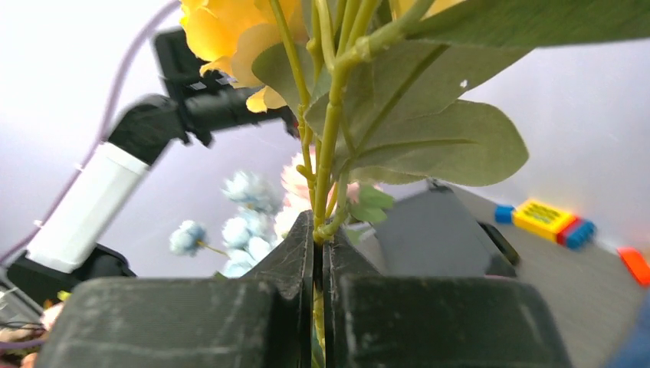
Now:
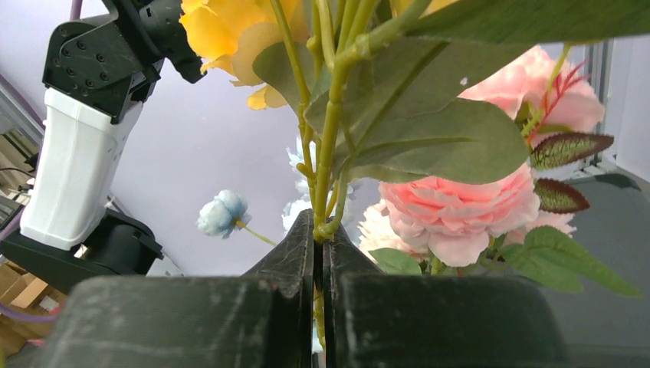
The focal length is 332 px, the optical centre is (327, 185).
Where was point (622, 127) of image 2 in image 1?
hidden
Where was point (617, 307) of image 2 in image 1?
[448, 263]
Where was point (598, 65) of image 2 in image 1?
hidden
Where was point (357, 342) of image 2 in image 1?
on the gripper
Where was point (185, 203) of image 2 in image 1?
hidden
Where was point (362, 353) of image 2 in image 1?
on the gripper
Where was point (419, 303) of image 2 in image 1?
on the gripper
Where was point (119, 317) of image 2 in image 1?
on the gripper
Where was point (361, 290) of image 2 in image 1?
on the gripper
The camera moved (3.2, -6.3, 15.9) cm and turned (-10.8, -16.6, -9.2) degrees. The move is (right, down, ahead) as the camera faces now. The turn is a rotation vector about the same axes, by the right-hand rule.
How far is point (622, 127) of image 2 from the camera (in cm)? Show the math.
In image 1: hidden, so can't triangulate
Depth ≈ 66.6 cm
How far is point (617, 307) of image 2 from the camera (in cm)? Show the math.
In image 1: (448, 263)
Lens distortion: small
Without the rotation = (448, 263) rotated by (10.8, 16.6, 9.2) degrees = (555, 235)
Parallax in y = 235 - 307 = -72 px
Pixels from centre = 235 - 185 = 50 px
Depth = (focal length × move down - pixels from centre × move ahead) / parallax = (332 × (-6.3) - 50 × 15.9) / (-72) = (-2091.6 - 795) / (-72) = -2886.6 / (-72) = 40.1 cm
